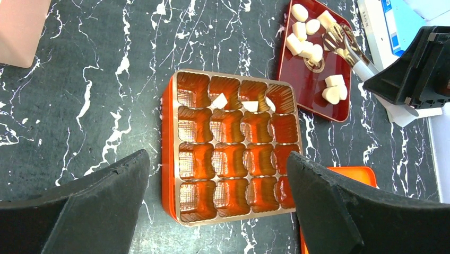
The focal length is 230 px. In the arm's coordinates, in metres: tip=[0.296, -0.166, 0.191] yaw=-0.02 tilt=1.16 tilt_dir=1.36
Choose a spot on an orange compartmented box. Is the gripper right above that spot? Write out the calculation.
Orange compartmented box: at (228, 144)
Where the gripper would land: (176, 167)
Offset right in the picture ~ 0.068 m
Offset up in the picture ~ 0.032 m
Picture right, in the arm's axes = (cos(yaw), sin(yaw)) = (cos(-0.02), sin(-0.02)) = (1.000, -0.020)
Picture up, in the arm's axes = (-sin(yaw), cos(yaw)) = (0.020, 1.000)
Move = offset right * picture right + offset up * picture up = 0.068 * (1.000, -0.020) + 0.032 * (0.020, 1.000) = (0.069, 0.031) m
Goal = tip + move = (0.296, -0.166) + (0.069, 0.031) = (0.365, -0.135) m
Distance to move = sqrt(0.069**2 + 0.031**2) = 0.076 m
Lined up (within 0.02 m)? 0.076 >= 0.02, so no
